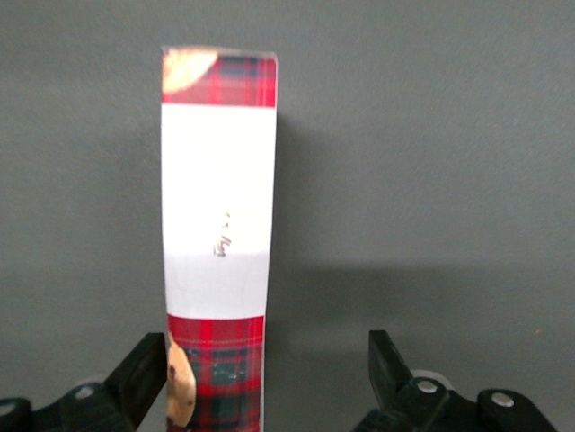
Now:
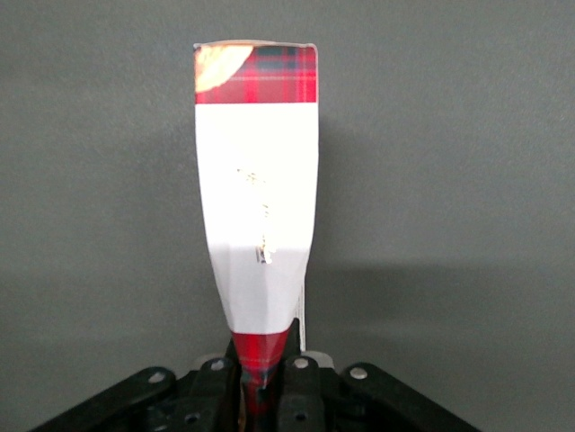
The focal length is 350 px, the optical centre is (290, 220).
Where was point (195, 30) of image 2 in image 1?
[159, 27]
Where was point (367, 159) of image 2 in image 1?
[326, 158]
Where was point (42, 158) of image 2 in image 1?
[5, 151]
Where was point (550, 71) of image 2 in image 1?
[504, 76]
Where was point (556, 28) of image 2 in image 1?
[509, 35]
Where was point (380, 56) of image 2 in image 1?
[341, 57]
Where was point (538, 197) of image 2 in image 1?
[492, 198]
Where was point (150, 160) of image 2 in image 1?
[114, 155]
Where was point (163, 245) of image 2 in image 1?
[126, 238]
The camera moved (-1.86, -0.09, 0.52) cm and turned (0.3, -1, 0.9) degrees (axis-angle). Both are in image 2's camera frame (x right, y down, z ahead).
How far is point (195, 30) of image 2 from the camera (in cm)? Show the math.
Match in image 1: (159, 27)
Lens distortion: small
Without the rotation = (159, 27) rotated by (-0.3, 1, -0.9) degrees = (163, 33)
Shift in x = 163 - 195 = -32 px
Pixels from centre = 163 - 290 = -127 px
Depth = (focal length * move right - pixels from centre * move ahead) / shift = (350 * (-1.86) - (-127) * 0.52) / (-32) = (-651 - (-66.04)) / (-32) = -584.96 / (-32) = 18.3 cm
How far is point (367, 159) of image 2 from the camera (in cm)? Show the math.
Match in image 1: (326, 158)
Lens distortion: small
Without the rotation = (326, 158) rotated by (-0.3, 1, -0.9) degrees = (331, 159)
Shift in x = 331 - 367 = -36 px
Pixels from centre = 331 - 290 = 41 px
Depth = (focal length * move right - pixels from centre * move ahead) / shift = (350 * (-1.86) - 41 * 0.52) / (-36) = (-651 - 21.32) / (-36) = -672.32 / (-36) = 18.7 cm
